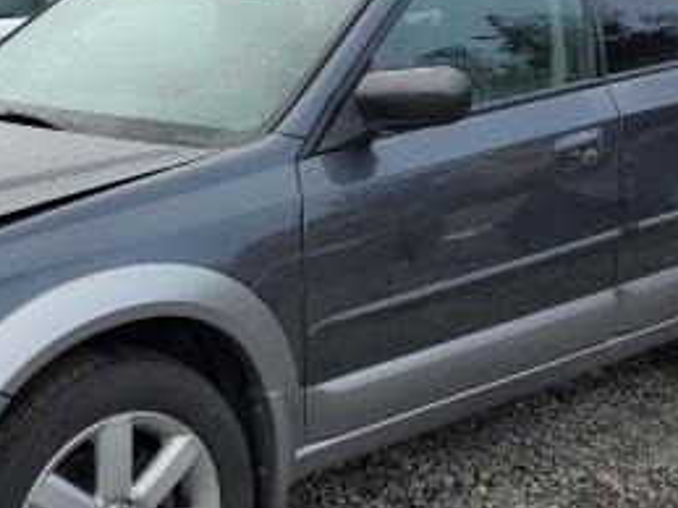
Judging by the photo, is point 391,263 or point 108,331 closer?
point 108,331

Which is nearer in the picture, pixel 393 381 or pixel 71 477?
pixel 71 477

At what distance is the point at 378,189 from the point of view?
9.99ft

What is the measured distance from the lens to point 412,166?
10.3 ft

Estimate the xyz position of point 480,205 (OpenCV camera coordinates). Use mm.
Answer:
(348, -121, 3286)

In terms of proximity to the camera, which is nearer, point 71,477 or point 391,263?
point 71,477

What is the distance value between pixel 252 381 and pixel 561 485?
4.25 ft

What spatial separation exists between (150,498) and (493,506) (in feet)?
4.24

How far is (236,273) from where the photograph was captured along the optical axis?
2770 mm

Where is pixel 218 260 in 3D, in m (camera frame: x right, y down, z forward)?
(-0.26, 0.01, 2.74)

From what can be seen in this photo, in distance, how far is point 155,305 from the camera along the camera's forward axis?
8.51 feet

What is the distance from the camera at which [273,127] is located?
2.98 m

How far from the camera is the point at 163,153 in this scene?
2902 millimetres

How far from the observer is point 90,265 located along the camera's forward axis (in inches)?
99.6

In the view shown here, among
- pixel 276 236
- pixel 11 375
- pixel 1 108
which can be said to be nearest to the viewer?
pixel 11 375

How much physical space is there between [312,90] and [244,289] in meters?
0.55

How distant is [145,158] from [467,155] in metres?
0.84

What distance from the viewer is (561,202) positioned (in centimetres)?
352

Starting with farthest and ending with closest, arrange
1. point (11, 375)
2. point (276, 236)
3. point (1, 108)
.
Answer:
point (1, 108)
point (276, 236)
point (11, 375)

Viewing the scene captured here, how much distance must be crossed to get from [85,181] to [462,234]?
39.4 inches

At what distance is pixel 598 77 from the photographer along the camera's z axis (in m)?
3.72

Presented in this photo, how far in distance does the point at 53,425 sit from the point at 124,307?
0.27 m

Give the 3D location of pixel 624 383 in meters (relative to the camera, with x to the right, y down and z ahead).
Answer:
(0.98, 0.45, 4.63)
